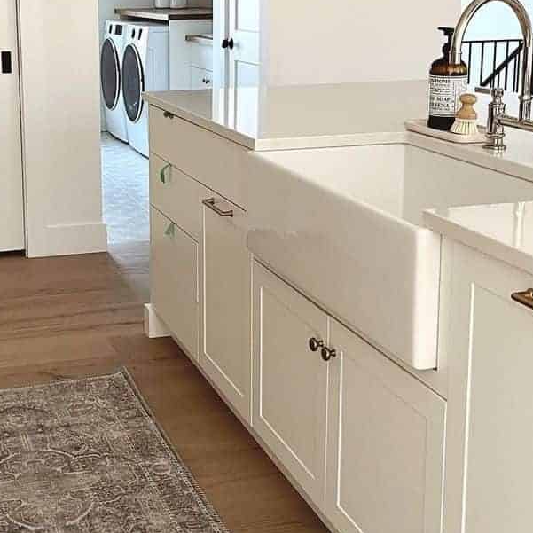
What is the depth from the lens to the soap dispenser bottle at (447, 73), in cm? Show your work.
Edges: (449, 27), (446, 132)
Real span parallel to the image plane ≈ 25.0 cm
Apparent span = sqrt((449 - 446)^2 + (132 - 27)^2) = 105 px
Focal length ≈ 990 px
Distance = focal length * real span / apparent span = 990 * 25.0 / 105 = 235.7 cm
